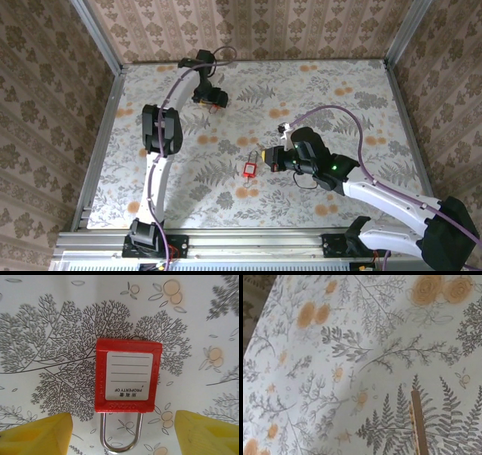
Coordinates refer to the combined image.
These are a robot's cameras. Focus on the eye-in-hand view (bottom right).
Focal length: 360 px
Measured from the camera, the surface at (370, 302) is 43 centimeters away.
Looking through the camera, the surface at (418, 299) is about 37 centimeters away.
The surface at (256, 331) is farther from the camera than the surface at (446, 350) by 32 centimeters.
